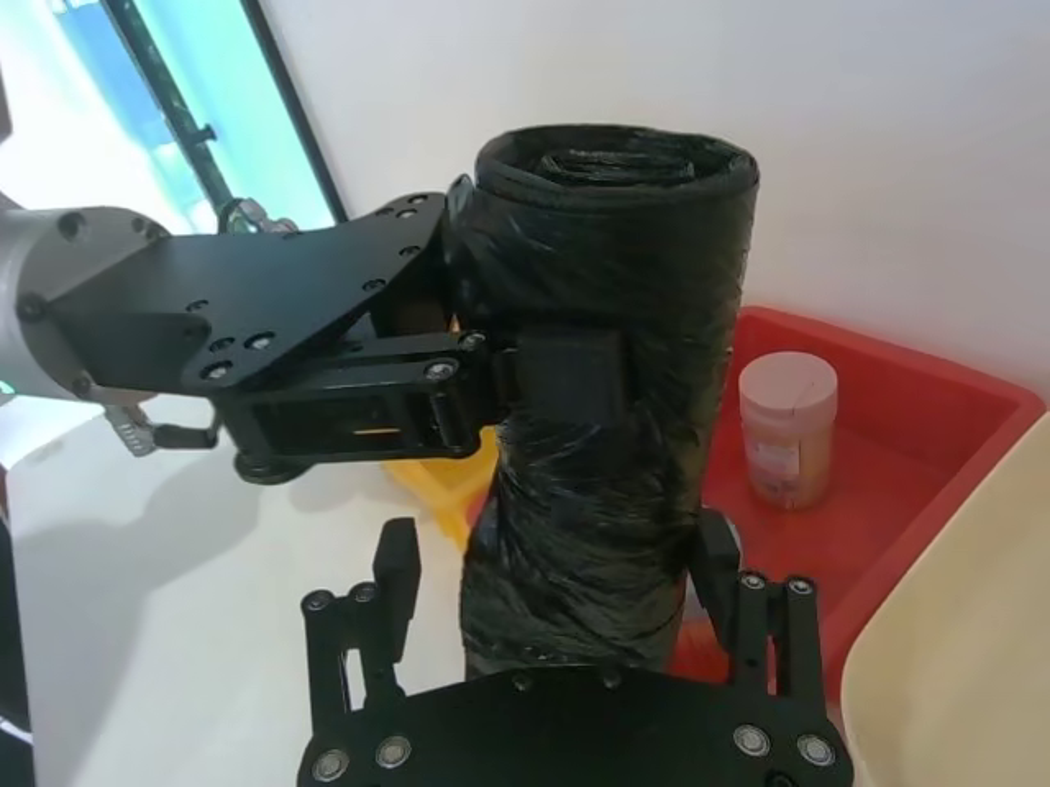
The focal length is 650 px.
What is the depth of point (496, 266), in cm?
10.8
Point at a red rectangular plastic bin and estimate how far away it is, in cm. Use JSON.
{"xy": [924, 427], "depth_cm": 35.6}
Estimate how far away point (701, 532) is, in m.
0.165
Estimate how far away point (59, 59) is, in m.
1.590
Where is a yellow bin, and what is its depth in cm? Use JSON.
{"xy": [435, 487], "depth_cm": 36.2}
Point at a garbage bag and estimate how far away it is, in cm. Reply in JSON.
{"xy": [607, 228], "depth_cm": 9.6}
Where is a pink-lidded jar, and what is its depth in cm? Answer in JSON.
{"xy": [789, 389], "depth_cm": 33.6}
